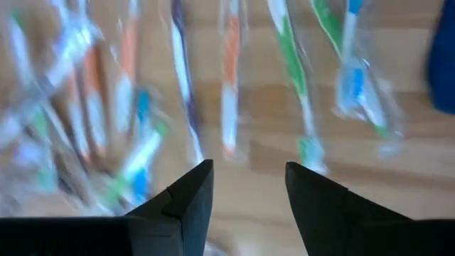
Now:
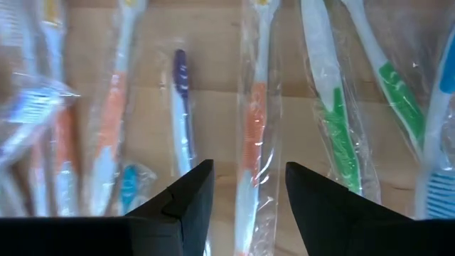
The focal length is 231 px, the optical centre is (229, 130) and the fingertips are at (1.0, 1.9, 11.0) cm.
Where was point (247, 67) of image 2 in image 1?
[224, 6]
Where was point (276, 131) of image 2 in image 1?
[246, 54]
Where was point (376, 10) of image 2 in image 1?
out of view
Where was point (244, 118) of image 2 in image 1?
[224, 47]
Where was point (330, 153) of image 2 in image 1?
[283, 64]
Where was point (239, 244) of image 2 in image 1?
[226, 144]
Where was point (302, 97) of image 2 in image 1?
[263, 25]
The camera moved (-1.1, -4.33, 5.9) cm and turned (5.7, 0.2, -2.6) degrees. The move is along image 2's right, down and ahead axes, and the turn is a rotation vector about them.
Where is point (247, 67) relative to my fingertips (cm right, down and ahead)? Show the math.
Match in image 1: (224, 6)
Lens distortion: small
Without the rotation = (224, 6) rotated by (-5.7, -0.2, 2.6) degrees = (228, 34)
Parallax in y = 34 - 67 = -33 px
Pixels from centre = 34 - 130 = -96 px
Depth = (focal length * move down - pixels from centre * move ahead) / parallax = (231 * (-4.33) - (-96) * 5.9) / (-33) = (-1000.23 - (-566.4)) / (-33) = -433.83 / (-33) = 13.1 cm
Right of the camera = (x - centre x) * depth / focal length = (247 - 229) * 13.1 / 231 = 1.0 cm
Down from the camera = (y - centre y) * depth / focal length = (67 - 130) * 13.1 / 231 = -3.6 cm
Offset = (right, down, depth) - fingertips = (1.0, -3.6, 13.1) - (1.0, 1.9, 11.0) = (0.0, -5.5, 2.1) cm
Would closing now pinch that exact spot? no
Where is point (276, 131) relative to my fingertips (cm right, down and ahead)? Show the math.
Match in image 1: (246, 54)
Lens distortion: small
Without the rotation = (246, 54) rotated by (-5.7, -0.2, 2.6) degrees = (248, 80)
Parallax in y = 80 - 131 = -51 px
Pixels from centre = 80 - 130 = -50 px
Depth = (focal length * move down - pixels from centre * move ahead) / parallax = (231 * (-4.33) - (-50) * 5.9) / (-51) = (-1000.23 - (-295)) / (-51) = -705.23 / (-51) = 13.8 cm
Right of the camera = (x - centre x) * depth / focal length = (276 - 229) * 13.8 / 231 = 2.8 cm
Down from the camera = (y - centre y) * depth / focal length = (131 - 130) * 13.8 / 231 = 0.1 cm
Offset = (right, down, depth) - fingertips = (2.8, 0.1, 13.8) - (1.0, 1.9, 11.0) = (1.8, -1.8, 2.8) cm
Would closing now pinch that exact spot? no
